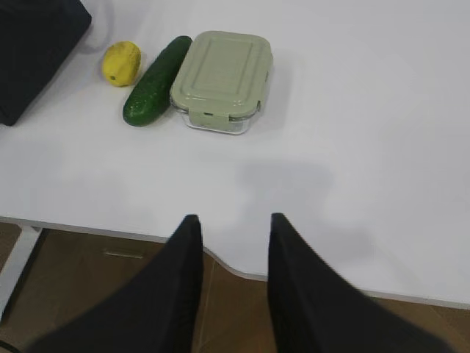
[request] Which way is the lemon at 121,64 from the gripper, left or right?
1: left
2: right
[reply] 1: left
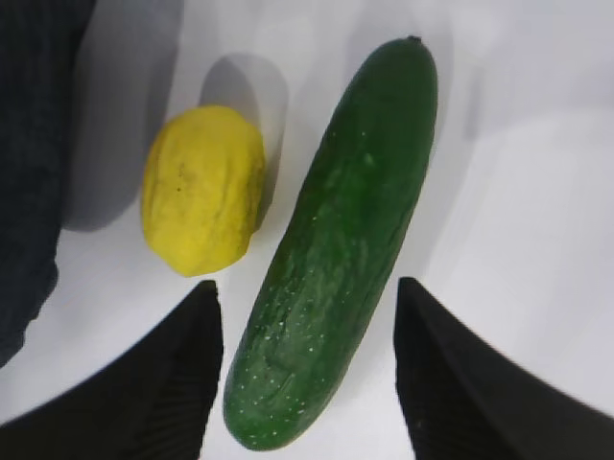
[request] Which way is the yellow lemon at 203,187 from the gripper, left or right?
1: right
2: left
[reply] 2: left
